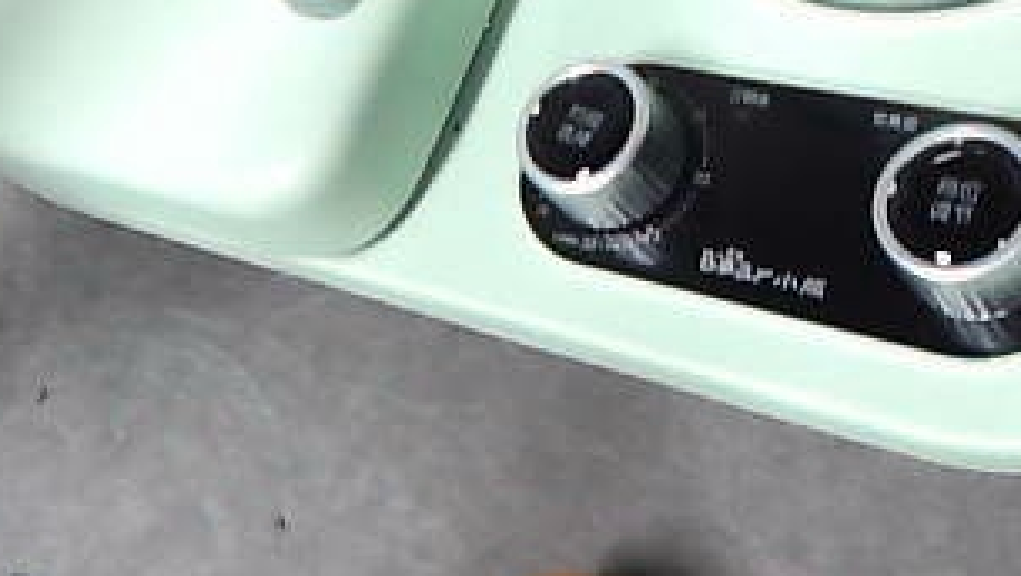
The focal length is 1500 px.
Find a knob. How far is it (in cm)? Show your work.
Position in the image: (600, 149)
Edges: (544, 87), (663, 206)
Apparent span = √((663 - 544)² + (206 - 87)²) = 168 px
Actual span ≈ 3.7 cm
Distance from the camera = focal length × actual span / apparent span = 1500 × 3.7 / 168 = 33.0 cm
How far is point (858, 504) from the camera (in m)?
0.35
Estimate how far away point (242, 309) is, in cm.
45.4
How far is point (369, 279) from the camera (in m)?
0.36
